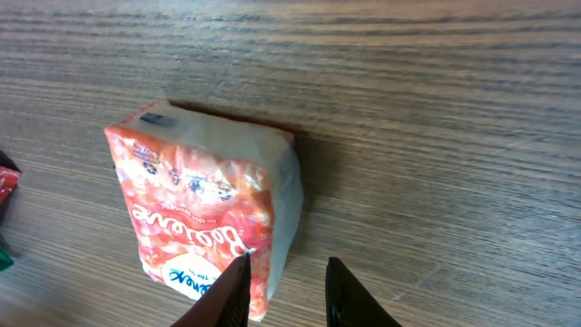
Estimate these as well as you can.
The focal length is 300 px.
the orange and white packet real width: 0.061 metres
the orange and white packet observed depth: 0.087 metres
